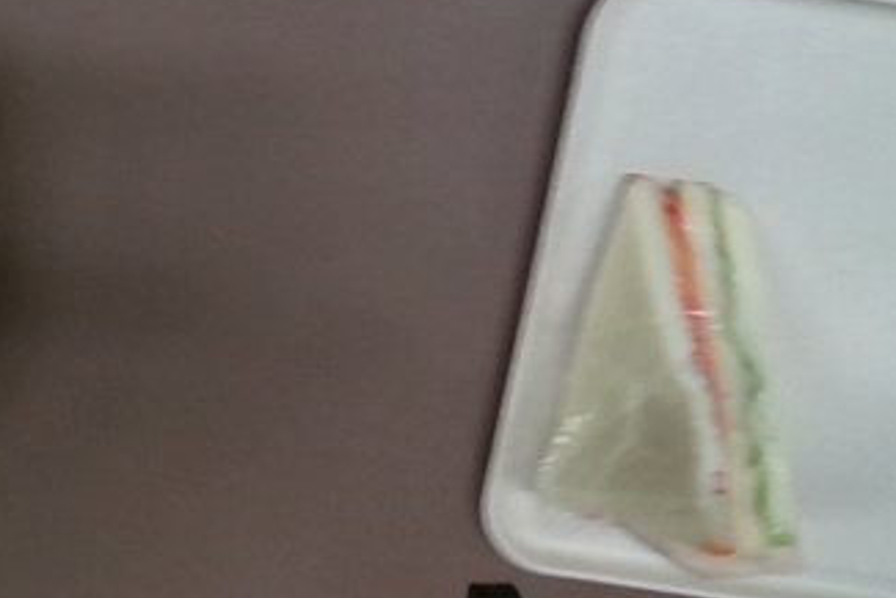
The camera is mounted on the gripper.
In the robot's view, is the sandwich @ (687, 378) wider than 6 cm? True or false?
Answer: True.
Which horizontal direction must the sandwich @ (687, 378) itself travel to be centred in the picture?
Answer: Left.
